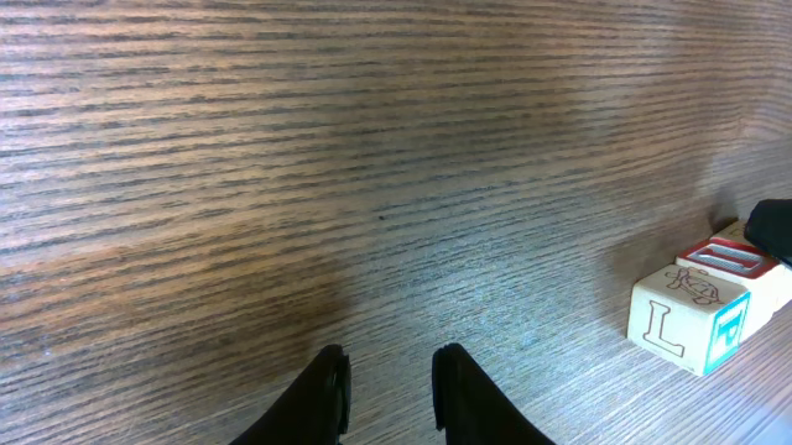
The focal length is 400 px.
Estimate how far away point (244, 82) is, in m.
0.08
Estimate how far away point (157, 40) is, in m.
0.07
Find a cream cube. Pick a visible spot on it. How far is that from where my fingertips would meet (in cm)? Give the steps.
Where the fingertips would meet: pixel (392, 365), depth ~ 9.5 cm
Cream cube: pixel (688, 308), depth ~ 15.3 cm
Ahead = object depth - fingertip depth = 15.3 - 9.5 = 5.8 cm
Right of the fingertips ~ 11.3 cm
Down from the fingertips ~ -0.1 cm
Total distance = sqrt(ahead**2 + right**2 + down**2) = sqrt(5.8**2 + 11.3**2 + (-0.1)**2) = 12.7 cm
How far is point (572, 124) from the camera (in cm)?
12.8
